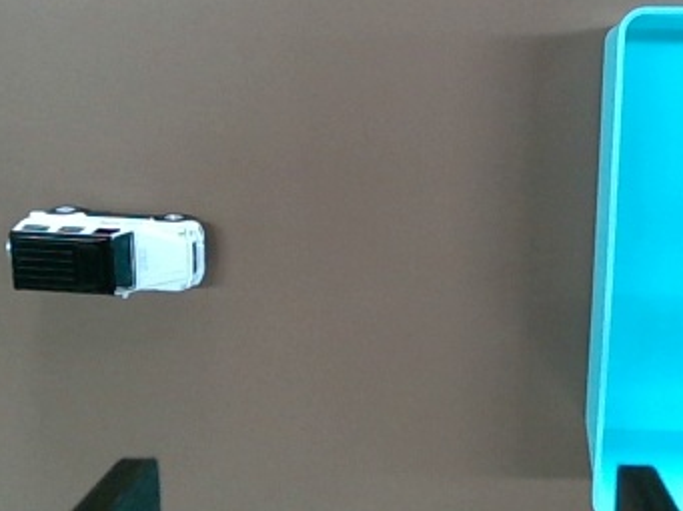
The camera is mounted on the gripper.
[request] Should a hand pushing the white jeep toy located at (x=105, y=255) toward the gripper rest on its left side, camera's view?
[reply] yes
[request] Which sideways error, right or left from the camera's view, does the white jeep toy located at (x=105, y=255) have when the gripper is the reference?
[reply] left
[request] With sorted(objs, key=lambda o: o.x), would the bin located at (x=605, y=255) appear before or after a detection at the image's centre column?
[reply] after
